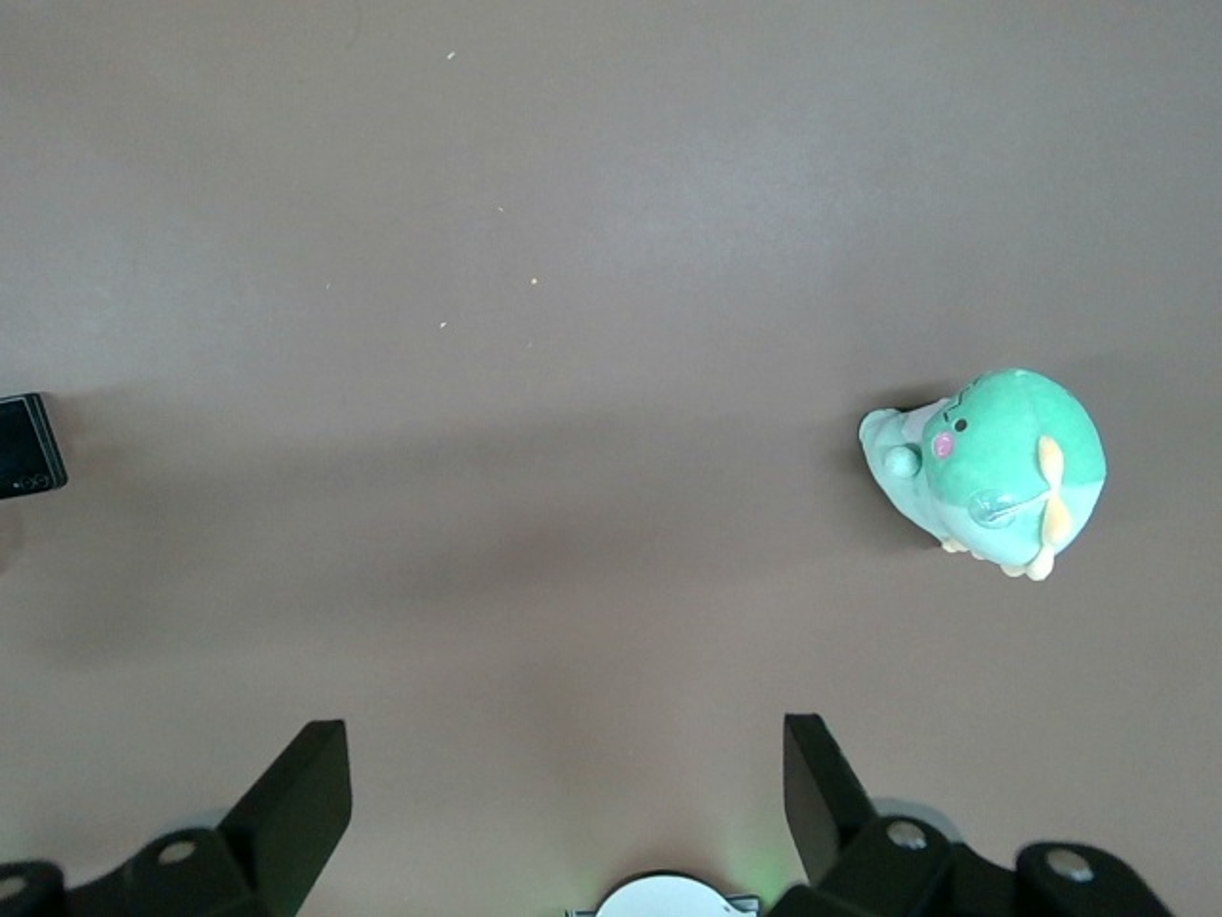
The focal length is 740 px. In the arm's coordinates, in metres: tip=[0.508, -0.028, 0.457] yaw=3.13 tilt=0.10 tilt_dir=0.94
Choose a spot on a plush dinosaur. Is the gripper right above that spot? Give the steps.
Plush dinosaur: at (995, 467)
Going straight down, the gripper lands at: (630, 422)
Offset right in the picture ≈ 0.226 m
Offset up in the picture ≈ -0.003 m
Picture right, in the arm's axes = (cos(yaw), sin(yaw)) = (cos(3.13), sin(3.13)) = (-1.000, 0.012)
Picture up, in the arm's axes = (-sin(yaw), cos(yaw)) = (-0.012, -1.000)
Move = offset right × picture right + offset up × picture up = 0.226 × (-1.000, 0.012) + (-0.003) × (-0.012, -1.000) = (-0.226, 0.006) m
Target = tip + move = (0.508, -0.028) + (-0.226, 0.006) = (0.282, -0.022) m
Distance to move = √((-0.226)² + 0.006²) = 0.226 m
Lined up (within 0.02 m)? 0.226 ≥ 0.02, so no
